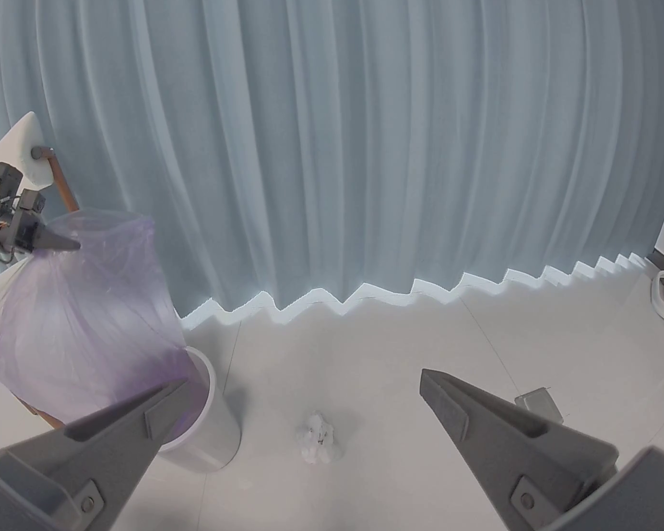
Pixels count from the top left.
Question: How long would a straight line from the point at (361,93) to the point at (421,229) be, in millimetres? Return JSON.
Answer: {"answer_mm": 414}

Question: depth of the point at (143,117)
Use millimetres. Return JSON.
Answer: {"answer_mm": 489}

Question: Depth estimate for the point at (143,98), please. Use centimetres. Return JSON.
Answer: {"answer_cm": 46.6}

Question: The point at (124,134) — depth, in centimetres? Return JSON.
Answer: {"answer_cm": 46.5}

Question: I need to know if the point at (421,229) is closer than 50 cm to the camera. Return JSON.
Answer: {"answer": false}

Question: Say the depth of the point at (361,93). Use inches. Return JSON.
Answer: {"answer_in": 20.8}

